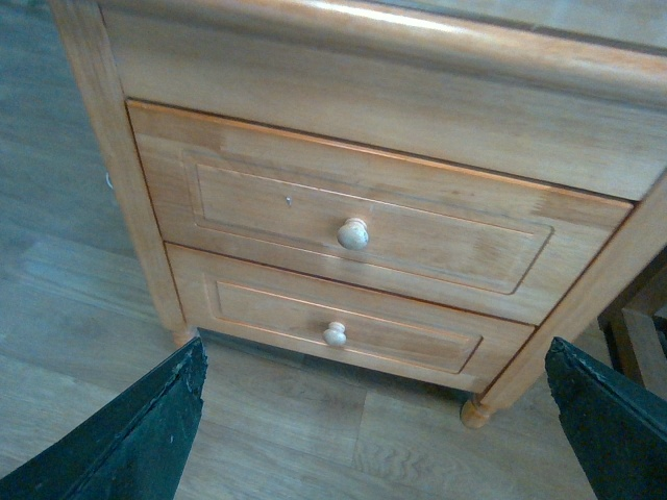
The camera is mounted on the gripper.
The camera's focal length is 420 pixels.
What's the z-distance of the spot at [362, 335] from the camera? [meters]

0.457

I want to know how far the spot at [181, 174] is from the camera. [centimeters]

34.2

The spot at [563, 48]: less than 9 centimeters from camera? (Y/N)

N

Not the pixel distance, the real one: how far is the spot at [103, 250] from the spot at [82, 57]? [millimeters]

532

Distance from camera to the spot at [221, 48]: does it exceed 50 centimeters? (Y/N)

N

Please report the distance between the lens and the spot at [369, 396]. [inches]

23.6

